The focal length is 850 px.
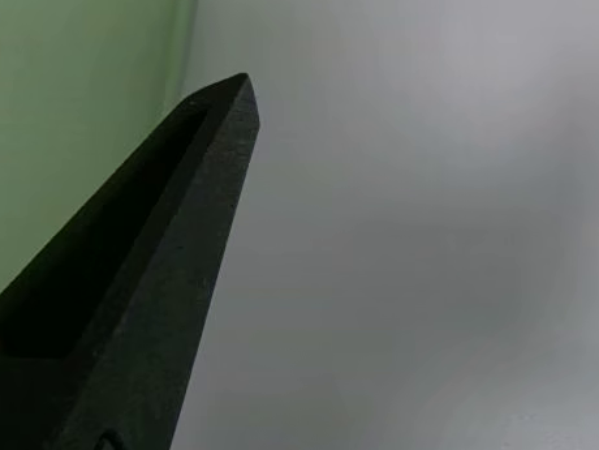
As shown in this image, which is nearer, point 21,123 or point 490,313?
point 490,313

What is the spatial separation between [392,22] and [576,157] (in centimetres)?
6.5

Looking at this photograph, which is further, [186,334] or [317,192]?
[317,192]

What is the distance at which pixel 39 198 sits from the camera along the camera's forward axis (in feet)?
0.805

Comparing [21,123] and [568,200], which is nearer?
[568,200]

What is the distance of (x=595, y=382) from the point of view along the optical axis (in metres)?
0.215

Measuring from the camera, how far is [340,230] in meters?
0.232

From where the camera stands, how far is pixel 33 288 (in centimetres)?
8.6

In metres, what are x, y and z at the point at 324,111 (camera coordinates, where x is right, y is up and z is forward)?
(0.008, 0.031, 0.238)

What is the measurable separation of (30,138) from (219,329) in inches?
2.86

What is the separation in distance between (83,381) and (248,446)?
159 mm

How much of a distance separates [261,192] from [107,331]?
15.8cm

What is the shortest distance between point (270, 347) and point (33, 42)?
107 millimetres

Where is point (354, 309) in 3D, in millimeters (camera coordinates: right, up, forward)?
(15, -22, 229)

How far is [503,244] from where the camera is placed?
0.225 m

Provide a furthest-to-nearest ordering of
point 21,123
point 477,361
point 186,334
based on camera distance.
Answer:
point 21,123, point 477,361, point 186,334

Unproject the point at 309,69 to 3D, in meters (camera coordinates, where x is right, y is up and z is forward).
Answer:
(0.003, 0.043, 0.240)

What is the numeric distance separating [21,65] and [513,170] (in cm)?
13.7

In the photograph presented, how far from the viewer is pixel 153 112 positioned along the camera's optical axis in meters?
0.244

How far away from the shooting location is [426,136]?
232 millimetres

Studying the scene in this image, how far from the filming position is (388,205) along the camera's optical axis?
231 mm

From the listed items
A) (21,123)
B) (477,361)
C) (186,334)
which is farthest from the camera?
(21,123)

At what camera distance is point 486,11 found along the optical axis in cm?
23.5
